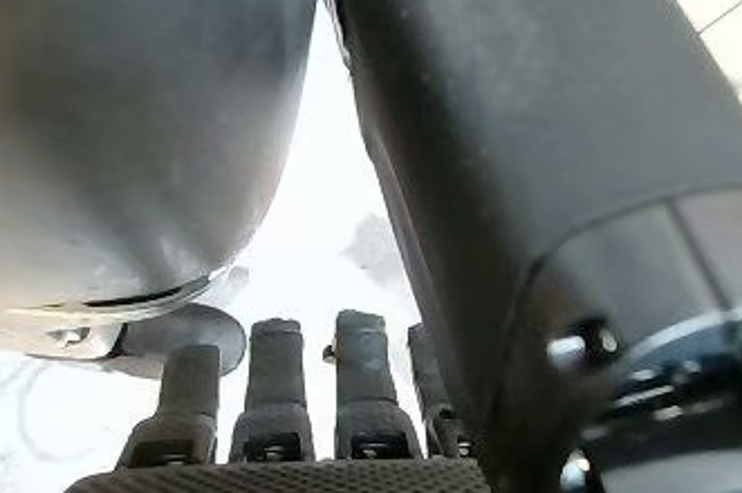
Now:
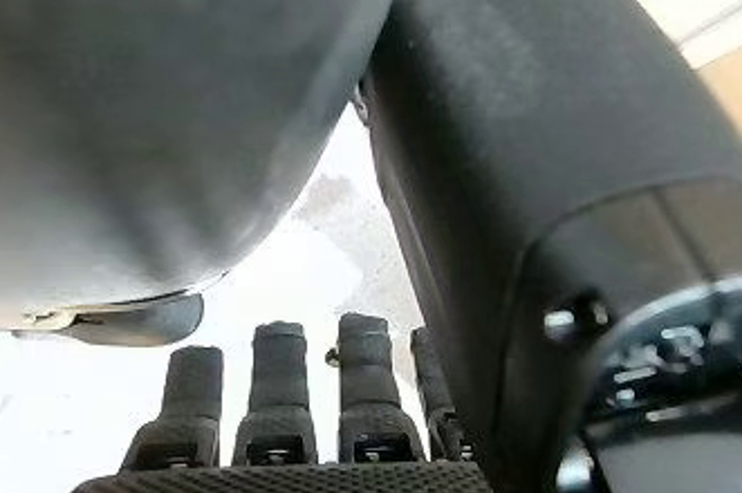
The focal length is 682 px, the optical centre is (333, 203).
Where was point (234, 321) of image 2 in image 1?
hidden
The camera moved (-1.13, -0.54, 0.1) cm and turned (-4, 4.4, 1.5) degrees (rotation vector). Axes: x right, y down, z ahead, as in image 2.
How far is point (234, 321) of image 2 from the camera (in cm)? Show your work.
Match in image 1: hidden, so can't triangulate
Estimated depth ≈ 64.5 cm
